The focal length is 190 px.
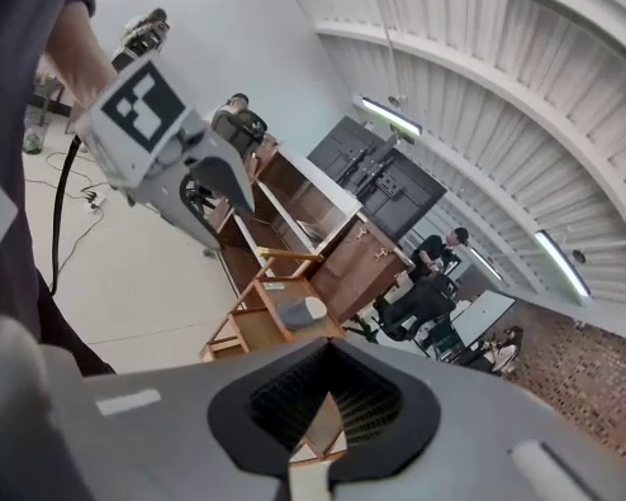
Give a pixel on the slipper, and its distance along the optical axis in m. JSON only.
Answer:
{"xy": [302, 313], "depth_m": 0.636}

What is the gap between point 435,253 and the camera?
79.43 inches

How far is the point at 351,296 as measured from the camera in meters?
0.82

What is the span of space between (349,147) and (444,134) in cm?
201.8

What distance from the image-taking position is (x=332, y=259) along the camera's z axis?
876 mm

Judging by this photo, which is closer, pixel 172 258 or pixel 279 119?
pixel 172 258

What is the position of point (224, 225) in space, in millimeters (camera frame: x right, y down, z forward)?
(-651, -177, 1354)

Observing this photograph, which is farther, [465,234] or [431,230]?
[431,230]

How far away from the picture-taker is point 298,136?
3.13 m

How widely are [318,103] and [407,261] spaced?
3.41 meters

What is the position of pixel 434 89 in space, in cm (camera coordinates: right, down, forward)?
(145.0, -199.7, 162.5)

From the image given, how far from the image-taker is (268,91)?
2.26m

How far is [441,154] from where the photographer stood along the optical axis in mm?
2494

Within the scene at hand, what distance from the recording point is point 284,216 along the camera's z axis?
1.06 m

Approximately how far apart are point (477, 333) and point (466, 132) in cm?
265.6

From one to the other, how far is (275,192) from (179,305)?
0.96 m

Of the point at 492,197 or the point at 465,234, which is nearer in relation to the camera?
the point at 465,234

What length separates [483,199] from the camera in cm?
268.1
